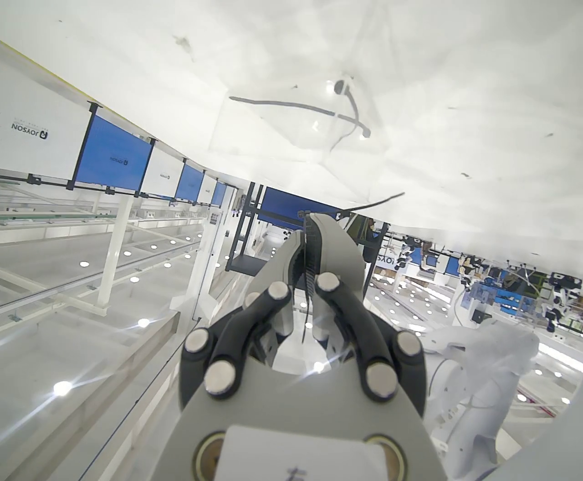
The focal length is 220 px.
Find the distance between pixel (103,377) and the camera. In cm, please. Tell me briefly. The estimated depth of pixel (103,377) from the camera is 322.1 centimeters.
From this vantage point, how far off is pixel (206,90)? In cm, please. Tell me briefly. Seen from the camera, pixel (206,90) lies at a depth of 14.8 centimeters.
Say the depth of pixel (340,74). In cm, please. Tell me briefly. The z-distance from the camera to pixel (340,74) is 9.7 centimeters.
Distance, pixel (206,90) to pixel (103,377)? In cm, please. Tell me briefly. A straight line from pixel (206,90) to pixel (103,377) would be 509.9 centimeters long.
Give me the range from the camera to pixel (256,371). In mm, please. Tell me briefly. Pixel (256,371) has a depth from the camera of 63 millimeters.
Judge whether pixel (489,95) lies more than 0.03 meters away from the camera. Yes
